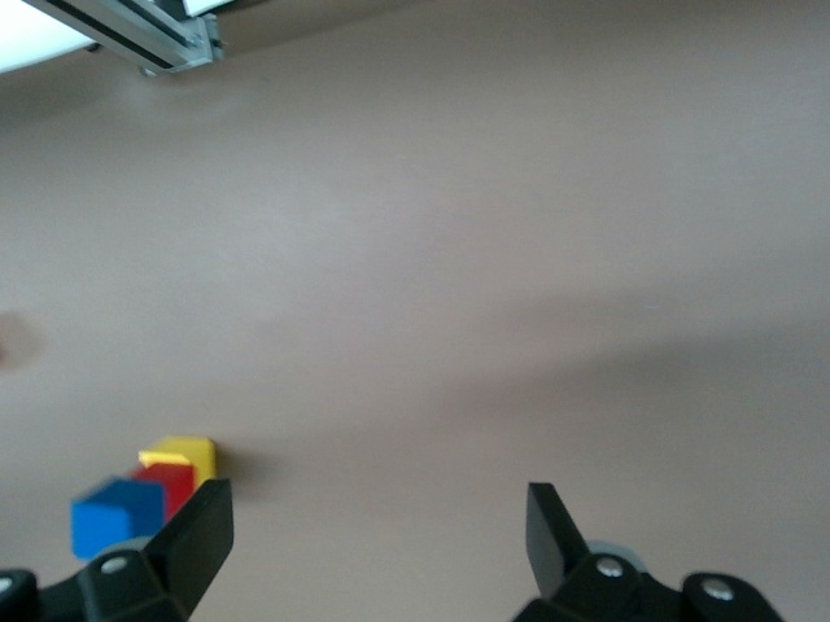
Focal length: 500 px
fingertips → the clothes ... can't see any clothes
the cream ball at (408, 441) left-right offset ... cream ball not visible
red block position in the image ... (169, 482)
